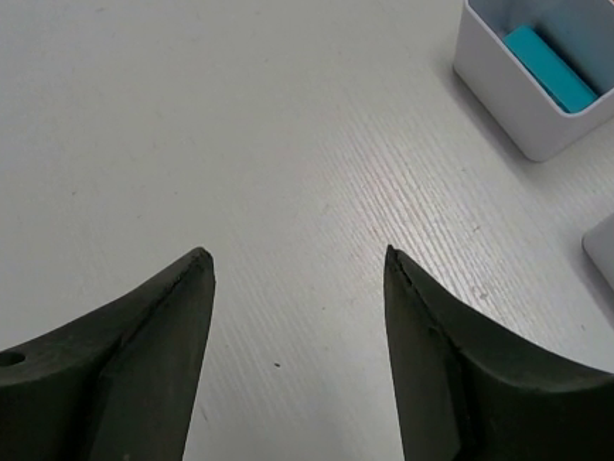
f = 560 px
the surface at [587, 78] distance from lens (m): 0.315
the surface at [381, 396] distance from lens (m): 0.322
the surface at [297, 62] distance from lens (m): 0.381
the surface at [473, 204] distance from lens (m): 0.341
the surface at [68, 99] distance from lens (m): 0.397
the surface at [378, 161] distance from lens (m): 0.356
